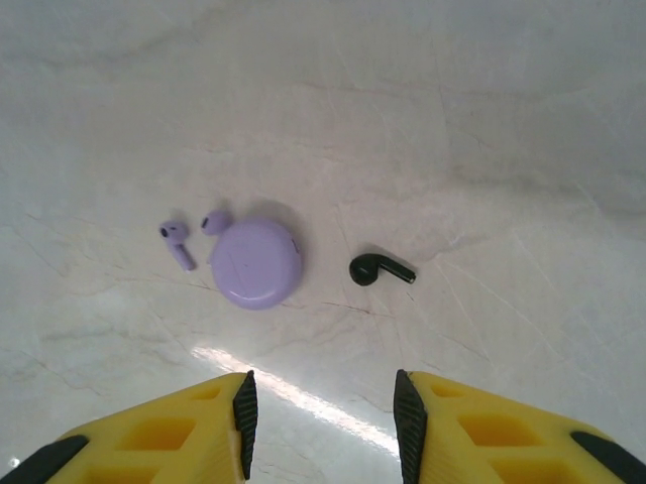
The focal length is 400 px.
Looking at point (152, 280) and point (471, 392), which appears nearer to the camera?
point (471, 392)

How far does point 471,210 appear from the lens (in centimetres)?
19.0

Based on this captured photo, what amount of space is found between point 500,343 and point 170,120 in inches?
8.70

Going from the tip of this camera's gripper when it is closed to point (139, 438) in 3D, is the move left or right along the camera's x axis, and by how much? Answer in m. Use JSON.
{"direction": "left", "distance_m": 0.032}

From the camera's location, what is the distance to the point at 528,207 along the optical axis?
183 millimetres

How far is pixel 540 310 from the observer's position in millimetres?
183

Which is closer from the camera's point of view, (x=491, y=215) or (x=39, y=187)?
(x=491, y=215)

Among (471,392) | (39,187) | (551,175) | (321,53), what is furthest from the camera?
(39,187)

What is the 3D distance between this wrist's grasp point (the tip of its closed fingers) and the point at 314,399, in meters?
0.135

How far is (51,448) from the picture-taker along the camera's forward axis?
60 mm

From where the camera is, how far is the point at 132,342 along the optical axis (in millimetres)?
254

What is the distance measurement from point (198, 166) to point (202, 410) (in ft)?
0.613

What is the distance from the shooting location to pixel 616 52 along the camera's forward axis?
0.170 metres

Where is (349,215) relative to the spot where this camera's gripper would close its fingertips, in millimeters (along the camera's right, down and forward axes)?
(15, -50, 115)

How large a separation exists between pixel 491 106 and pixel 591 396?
0.141 metres

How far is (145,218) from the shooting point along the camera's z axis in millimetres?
247

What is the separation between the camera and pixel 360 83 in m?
0.204

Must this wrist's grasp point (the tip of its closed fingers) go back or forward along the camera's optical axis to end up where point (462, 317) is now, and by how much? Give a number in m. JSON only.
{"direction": "forward", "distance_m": 0.100}

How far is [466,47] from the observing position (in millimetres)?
188

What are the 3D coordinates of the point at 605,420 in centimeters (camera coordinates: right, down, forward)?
(12.9, 8.0, 17.6)

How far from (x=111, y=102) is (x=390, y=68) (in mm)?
177

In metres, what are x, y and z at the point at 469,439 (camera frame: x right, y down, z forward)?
(0.024, 0.031, 0.062)

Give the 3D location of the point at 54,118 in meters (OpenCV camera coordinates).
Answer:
(-0.180, -0.085, 0.267)

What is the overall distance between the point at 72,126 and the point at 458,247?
10.08 inches

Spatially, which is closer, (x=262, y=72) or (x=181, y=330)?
(x=262, y=72)

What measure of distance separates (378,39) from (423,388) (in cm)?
18.0

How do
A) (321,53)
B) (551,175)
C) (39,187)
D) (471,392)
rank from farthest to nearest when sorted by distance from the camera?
(39,187), (321,53), (551,175), (471,392)
